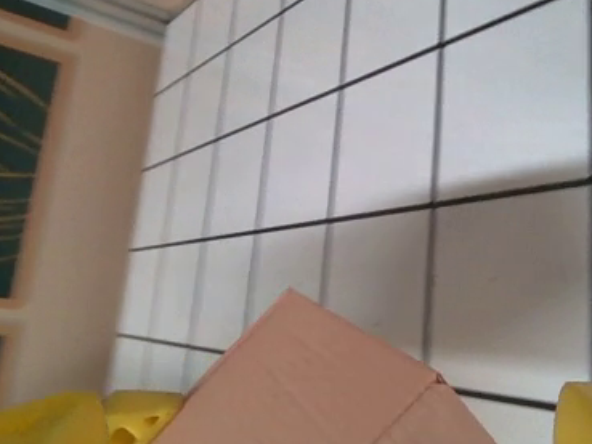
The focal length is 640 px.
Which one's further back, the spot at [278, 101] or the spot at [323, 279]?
spot at [278, 101]
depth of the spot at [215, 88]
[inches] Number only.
25.7
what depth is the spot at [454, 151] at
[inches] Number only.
14.0
